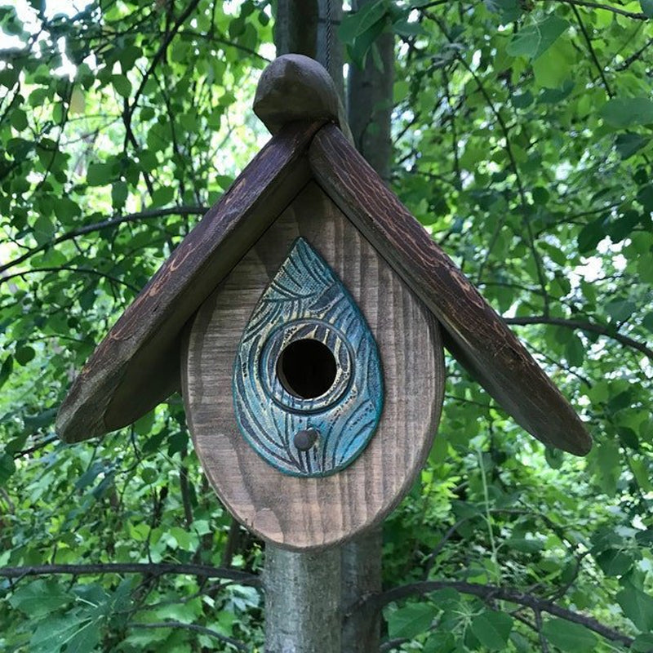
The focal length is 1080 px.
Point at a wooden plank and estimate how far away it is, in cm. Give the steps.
Position in the image: (402, 384)
Edge pixels: (307, 546), (324, 196)
Apparent size = sqrt((324 - 307)^2 + (546 - 196)^2) = 350 px
Real size: about 19.3 cm
Distance from the camera = focal length * real size / apparent size = 1080 * 19.3 / 350 = 59.6 cm
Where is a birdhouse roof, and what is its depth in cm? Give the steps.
Position in the image: (237, 232)
Edge pixels: (151, 281), (481, 297)
Apparent size = sqrt((481 - 151)^2 + (297 - 281)^2) = 330 px
Real size: about 17.0 cm
Distance from the camera = focal length * real size / apparent size = 1080 * 17.0 / 330 = 55.6 cm
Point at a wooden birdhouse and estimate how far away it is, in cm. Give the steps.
Position in the image: (310, 337)
Edge pixels: (261, 80), (371, 525)
Apparent size = sqrt((371 - 261)^2 + (525 - 80)^2) = 458 px
Real size: about 25.0 cm
Distance from the camera = focal length * real size / apparent size = 1080 * 25.0 / 458 = 59.0 cm
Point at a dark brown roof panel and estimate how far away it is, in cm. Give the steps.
Position in the image: (446, 296)
Edge pixels: (316, 135), (580, 453)
Apparent size = sqrt((580 - 316)^2 + (453 - 135)^2) = 413 px
Real size: about 20.8 cm
Distance from the camera = focal length * real size / apparent size = 1080 * 20.8 / 413 = 54.4 cm
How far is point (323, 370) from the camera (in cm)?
71.9
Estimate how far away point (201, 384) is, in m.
0.61
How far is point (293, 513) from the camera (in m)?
0.59
